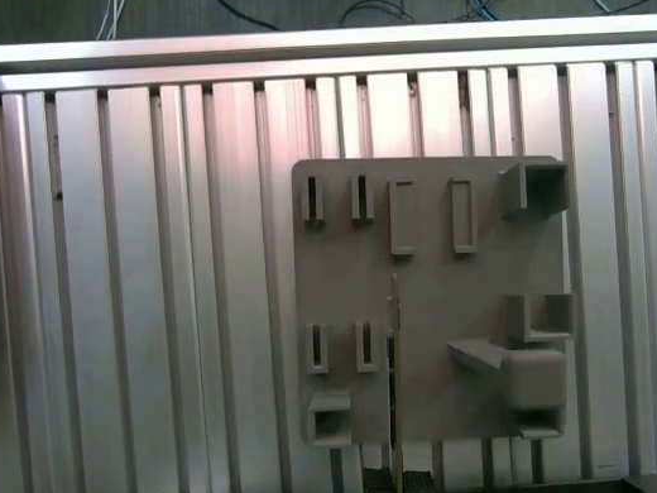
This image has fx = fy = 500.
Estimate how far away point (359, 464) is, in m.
0.390
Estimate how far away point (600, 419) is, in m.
0.396
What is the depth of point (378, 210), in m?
0.377
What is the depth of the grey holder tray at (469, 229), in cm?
38.4
